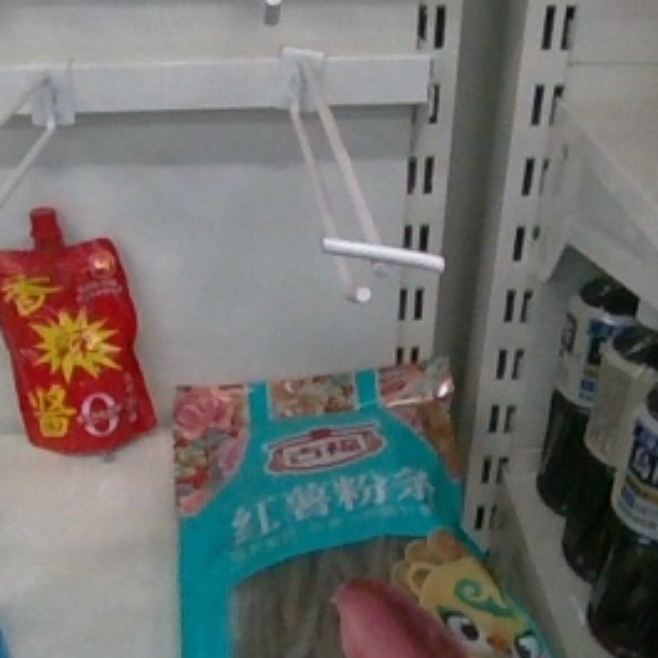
I need the actual distance from the teal noodle packet located at (388, 631) to the red pouch located at (68, 336), not the on-screen one. Report lengths in centimetres.
=> ~31 cm
In this image, is the red pouch located at (68, 336) narrower than 20 cm?
=> yes
Checking: how far is the red pouch located at (68, 336) from my camera right now? Report lengths in centimetres.
=> ~69 cm
